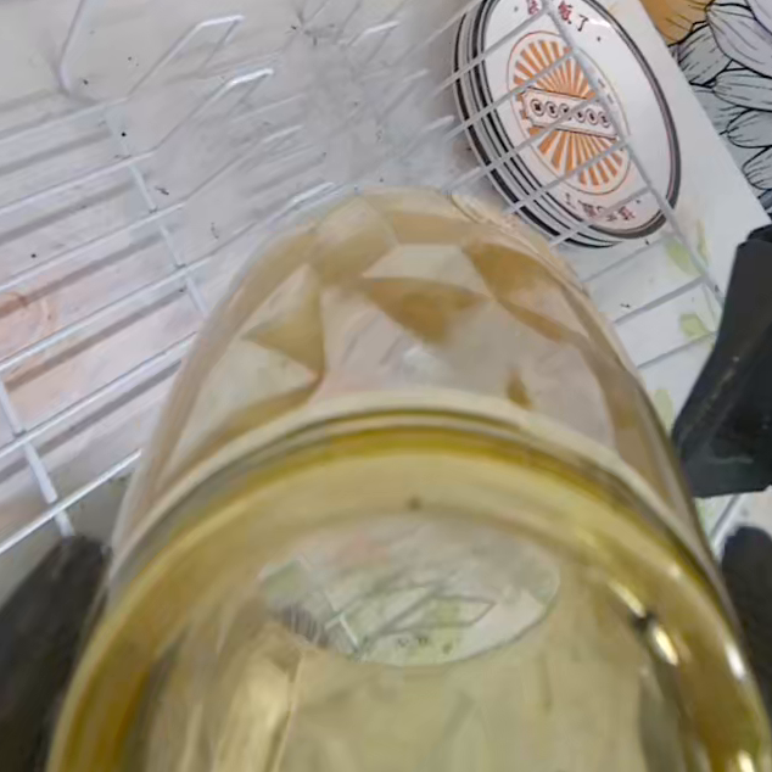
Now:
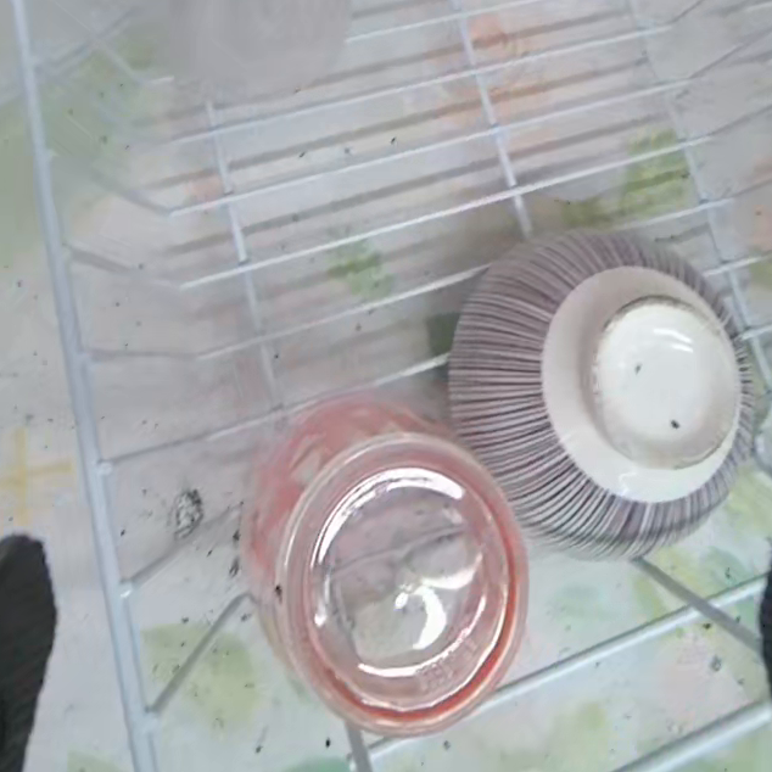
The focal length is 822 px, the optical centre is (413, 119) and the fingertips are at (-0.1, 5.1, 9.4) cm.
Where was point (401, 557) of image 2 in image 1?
out of view
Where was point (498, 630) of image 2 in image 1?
out of view
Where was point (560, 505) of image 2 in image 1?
out of view
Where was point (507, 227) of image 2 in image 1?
[54, 545]
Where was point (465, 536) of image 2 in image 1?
out of view
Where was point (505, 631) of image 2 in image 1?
out of view
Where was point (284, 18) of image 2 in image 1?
out of view
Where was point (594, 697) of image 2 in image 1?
out of view
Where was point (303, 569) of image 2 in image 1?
out of view
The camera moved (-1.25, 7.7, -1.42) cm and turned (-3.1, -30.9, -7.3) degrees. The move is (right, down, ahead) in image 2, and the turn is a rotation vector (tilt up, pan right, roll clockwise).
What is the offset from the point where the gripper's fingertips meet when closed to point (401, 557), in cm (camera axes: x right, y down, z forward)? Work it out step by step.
Same point in image 1: out of view, so can't triangulate
Depth ~ 20.3 cm
Right of the camera ~ -0.3 cm
Down from the camera ~ 10.1 cm
From the fingertips = (right, down, depth) - fingertips = (-0.3, 10.1, 20.3) - (-0.1, 5.1, 9.4) = (-0.2, 5.0, 10.9) cm
Would closing now pinch that exact spot? no
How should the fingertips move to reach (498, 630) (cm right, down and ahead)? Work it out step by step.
Same point in image 1: out of view, so can't triangulate
Depth ~ 20.2 cm
Right of the camera ~ 2.1 cm
Down from the camera ~ 11.8 cm
From the fingertips = (right, down, depth) - fingertips = (2.1, 11.8, 20.2) - (-0.1, 5.1, 9.4) = (2.2, 6.7, 10.8) cm
Would closing now pinch that exact spot? no
